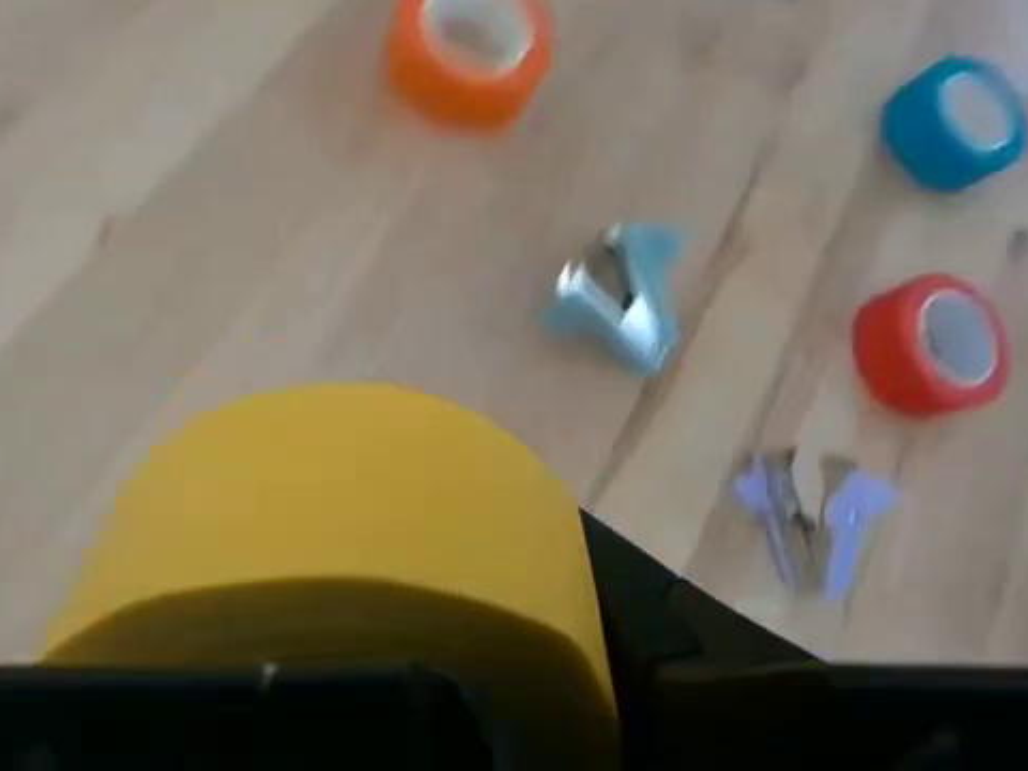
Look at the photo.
Let's figure out how wide the blue tape roll located at (954, 118) is. 2.5 inches
camera to the orange-red roll located at (930, 341) distance pls 11.5 inches
What would you say the width of the orange-red roll located at (930, 341) is? 2.6 inches
